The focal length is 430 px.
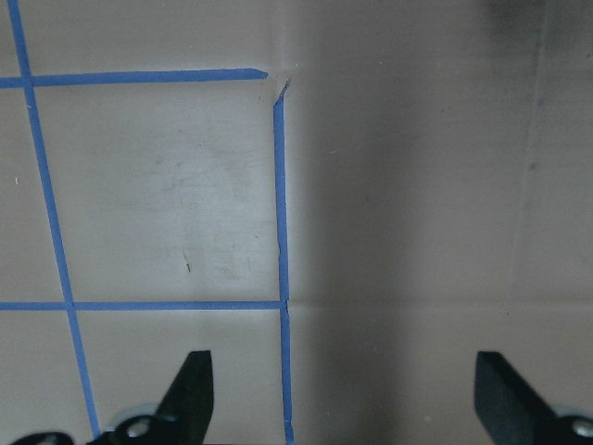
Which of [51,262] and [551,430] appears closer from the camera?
[551,430]

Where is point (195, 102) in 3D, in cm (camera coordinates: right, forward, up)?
(-10.1, 40.2, 11.1)

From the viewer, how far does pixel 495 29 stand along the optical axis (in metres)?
0.378

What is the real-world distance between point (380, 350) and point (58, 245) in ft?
1.177

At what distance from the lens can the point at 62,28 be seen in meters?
0.385

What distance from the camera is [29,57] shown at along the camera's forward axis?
39.4cm

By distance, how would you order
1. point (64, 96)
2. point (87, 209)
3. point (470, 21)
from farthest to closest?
point (87, 209) → point (64, 96) → point (470, 21)

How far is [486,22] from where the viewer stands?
37.6cm

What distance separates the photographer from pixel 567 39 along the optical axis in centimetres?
37.9

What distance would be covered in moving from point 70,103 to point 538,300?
1.661ft

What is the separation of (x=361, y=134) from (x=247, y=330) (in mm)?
239

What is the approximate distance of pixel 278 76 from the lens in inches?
15.49

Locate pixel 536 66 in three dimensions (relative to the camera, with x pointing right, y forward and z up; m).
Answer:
(0.207, 0.386, 0.139)

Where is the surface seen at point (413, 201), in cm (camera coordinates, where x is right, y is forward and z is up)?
(10.7, 42.5, 2.0)

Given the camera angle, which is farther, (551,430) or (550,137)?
(550,137)

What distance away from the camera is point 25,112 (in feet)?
1.339

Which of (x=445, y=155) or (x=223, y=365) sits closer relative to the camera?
(x=445, y=155)

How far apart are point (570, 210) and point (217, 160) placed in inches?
13.73

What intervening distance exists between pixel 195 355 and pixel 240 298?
0.339 meters

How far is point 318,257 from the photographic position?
444mm

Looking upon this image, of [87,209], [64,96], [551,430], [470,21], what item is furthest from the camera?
[87,209]

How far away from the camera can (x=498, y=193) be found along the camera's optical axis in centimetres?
42.1

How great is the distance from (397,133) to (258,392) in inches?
12.71
